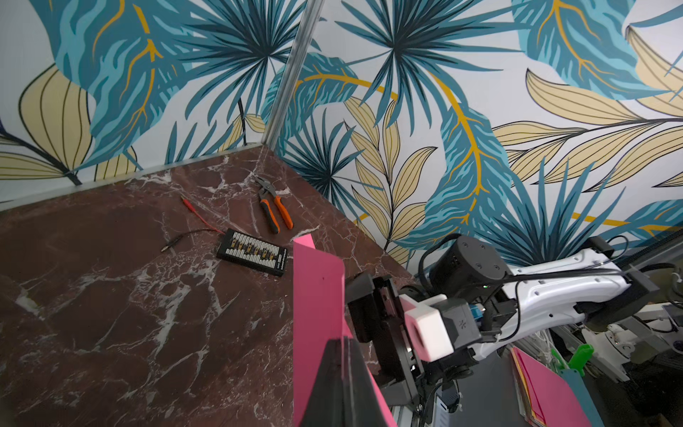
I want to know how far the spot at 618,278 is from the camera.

34.6 centimeters.

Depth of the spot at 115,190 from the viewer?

48.3 centimeters.

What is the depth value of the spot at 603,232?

59.2 centimeters.

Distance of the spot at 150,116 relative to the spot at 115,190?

16.0 centimeters.

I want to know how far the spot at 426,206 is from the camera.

75.3 centimeters.

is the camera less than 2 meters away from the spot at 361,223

Yep.

